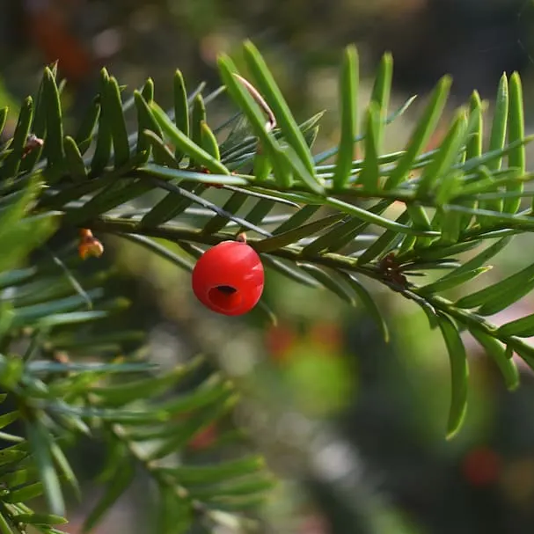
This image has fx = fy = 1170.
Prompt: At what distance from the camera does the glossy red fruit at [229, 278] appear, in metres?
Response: 0.168 m

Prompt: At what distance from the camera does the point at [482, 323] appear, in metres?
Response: 0.184 m

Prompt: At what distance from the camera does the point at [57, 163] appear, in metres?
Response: 0.179 m

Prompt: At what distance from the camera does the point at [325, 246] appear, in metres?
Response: 0.181 m

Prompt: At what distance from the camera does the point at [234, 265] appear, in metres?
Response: 0.169 m

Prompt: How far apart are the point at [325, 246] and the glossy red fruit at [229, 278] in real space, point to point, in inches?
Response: 0.8 in

